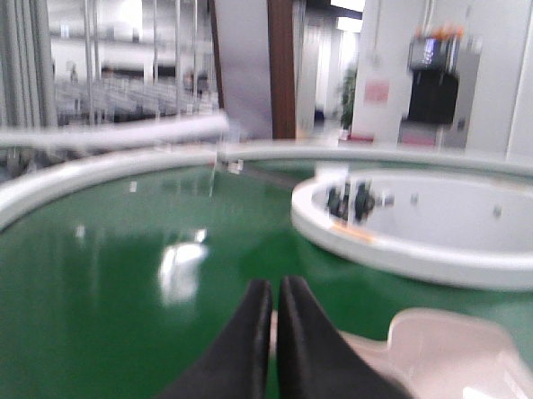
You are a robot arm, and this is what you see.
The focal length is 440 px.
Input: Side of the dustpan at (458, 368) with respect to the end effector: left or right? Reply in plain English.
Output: To line up with the dustpan at (458, 368), the gripper must shift right.
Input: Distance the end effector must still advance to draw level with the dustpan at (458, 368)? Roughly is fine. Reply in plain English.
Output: The along-axis distance from the fingertips to the dustpan at (458, 368) works out to 9 inches.
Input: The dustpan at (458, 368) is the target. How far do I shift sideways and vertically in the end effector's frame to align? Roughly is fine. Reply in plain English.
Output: To line the gripper up with the dustpan at (458, 368) in its own frame, it should move 7 inches to the right and 10 inches down.
